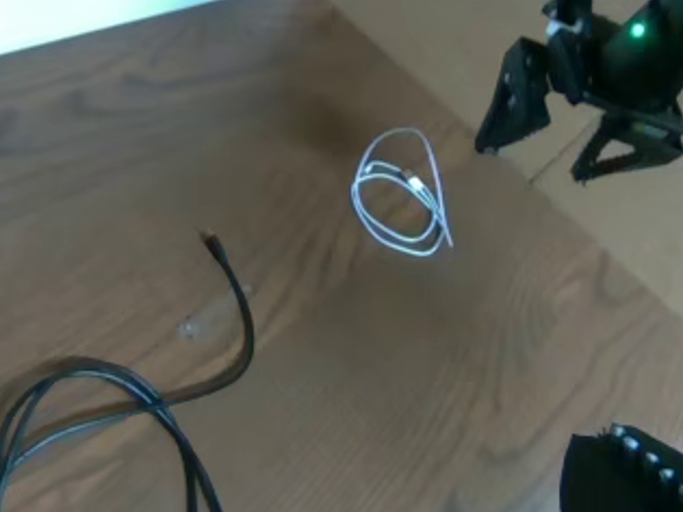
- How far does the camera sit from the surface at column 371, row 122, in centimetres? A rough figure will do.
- Close to 83 cm.
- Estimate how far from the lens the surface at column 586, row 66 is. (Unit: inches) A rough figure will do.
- 19 in.
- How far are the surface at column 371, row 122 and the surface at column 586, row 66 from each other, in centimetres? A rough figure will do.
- I get 37 cm.
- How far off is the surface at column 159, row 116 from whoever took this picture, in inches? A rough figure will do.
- Approximately 26 in.
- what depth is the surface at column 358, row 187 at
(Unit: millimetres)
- Depth: 741 mm.
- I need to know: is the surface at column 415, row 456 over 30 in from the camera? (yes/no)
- No.
